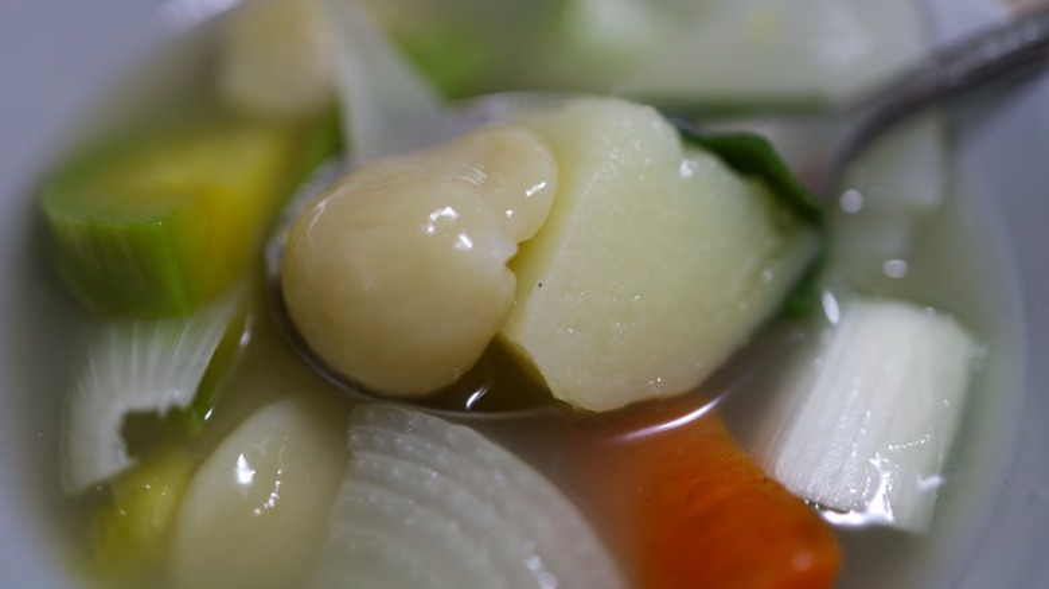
* **gripper opening for the onion slice seen at (874, 414):** 0.7 in
* **the potato slice seen at (644, 260) breadth:** 1.0 in
